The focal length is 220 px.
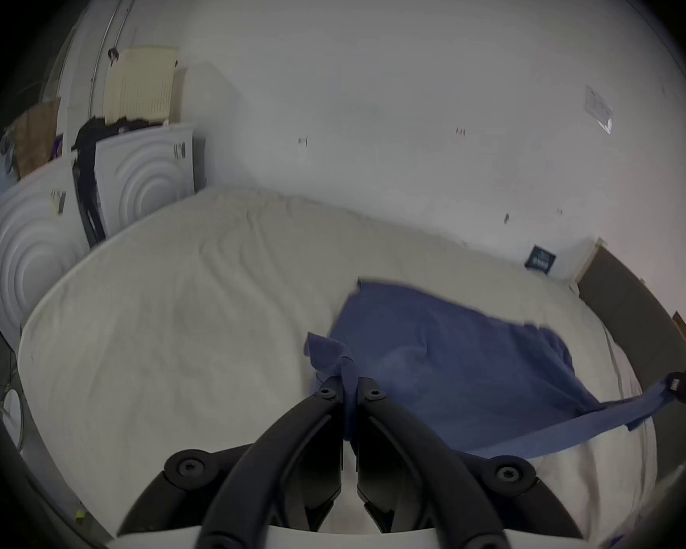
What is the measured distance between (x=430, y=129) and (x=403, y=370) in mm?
915

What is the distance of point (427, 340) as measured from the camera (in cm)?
39.7

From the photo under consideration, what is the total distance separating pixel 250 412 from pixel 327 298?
26.4cm

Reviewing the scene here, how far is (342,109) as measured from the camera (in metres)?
0.805

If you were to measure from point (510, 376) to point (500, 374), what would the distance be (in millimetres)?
30

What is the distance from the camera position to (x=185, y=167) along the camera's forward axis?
90.4cm

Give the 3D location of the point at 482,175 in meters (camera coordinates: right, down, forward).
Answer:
(0.604, -0.441, 0.793)

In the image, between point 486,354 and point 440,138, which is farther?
point 440,138

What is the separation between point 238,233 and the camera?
609mm

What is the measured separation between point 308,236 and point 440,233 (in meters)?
0.657

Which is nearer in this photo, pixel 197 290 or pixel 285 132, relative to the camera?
pixel 197 290

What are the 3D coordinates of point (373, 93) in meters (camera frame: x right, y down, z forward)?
(0.115, -0.765, 0.737)

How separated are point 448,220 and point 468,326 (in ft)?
2.153

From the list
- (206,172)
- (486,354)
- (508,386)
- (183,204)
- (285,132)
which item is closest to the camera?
(508,386)

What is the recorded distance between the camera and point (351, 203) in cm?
102.4

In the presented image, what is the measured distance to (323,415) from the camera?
0.072 metres

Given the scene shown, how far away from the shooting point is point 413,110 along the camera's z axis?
0.739 m

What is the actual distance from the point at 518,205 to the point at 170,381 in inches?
51.33

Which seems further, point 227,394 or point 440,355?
point 440,355

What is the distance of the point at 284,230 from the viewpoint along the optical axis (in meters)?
0.671

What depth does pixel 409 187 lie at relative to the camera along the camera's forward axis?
0.918 meters

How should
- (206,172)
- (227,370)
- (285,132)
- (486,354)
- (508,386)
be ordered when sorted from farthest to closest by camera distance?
(206,172), (285,132), (486,354), (508,386), (227,370)

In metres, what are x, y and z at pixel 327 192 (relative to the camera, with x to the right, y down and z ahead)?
(-0.075, -0.392, 1.026)
